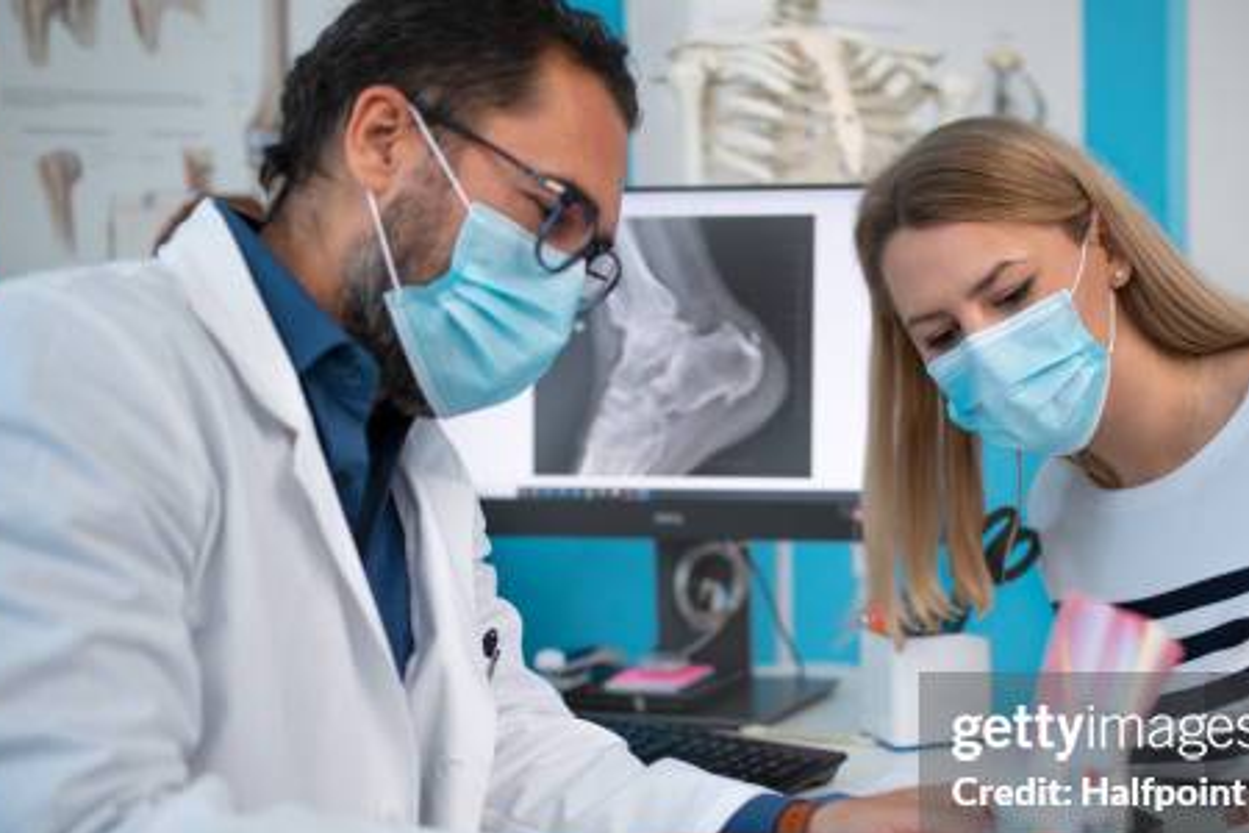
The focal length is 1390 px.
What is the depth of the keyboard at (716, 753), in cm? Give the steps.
Endpoints: (587, 718), (836, 776)
Real size ≈ 26.5 cm
Size in pixels = √((836 - 587)² + (776 - 718)²) = 256 px
Depth = focal length · real size / size in pixels = 1390 · 26.5 / 256 = 143.9 cm
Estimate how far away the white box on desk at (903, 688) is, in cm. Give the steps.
Endpoints: (860, 670), (990, 670)
Real size ≈ 14.9 cm
Size in pixels = 990 - 860 = 130 px
Depth = focal length · real size / size in pixels = 1390 · 14.9 / 130 = 159.3 cm
